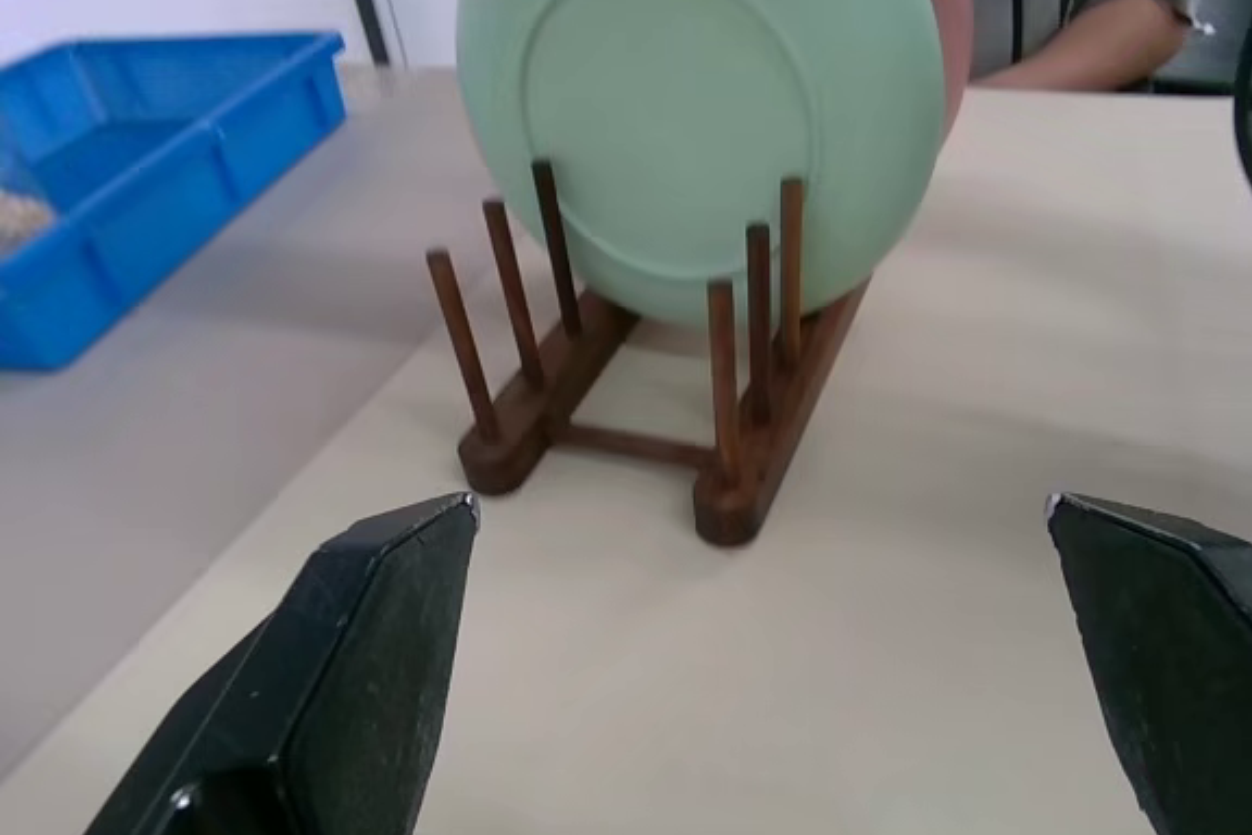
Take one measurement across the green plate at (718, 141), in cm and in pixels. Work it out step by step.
Physical size: about 17.2 cm
Edges: (479, 141), (940, 141)
Size in pixels = 940 - 479 = 461 px
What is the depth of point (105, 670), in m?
0.269
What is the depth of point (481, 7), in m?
0.297
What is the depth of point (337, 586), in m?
0.072
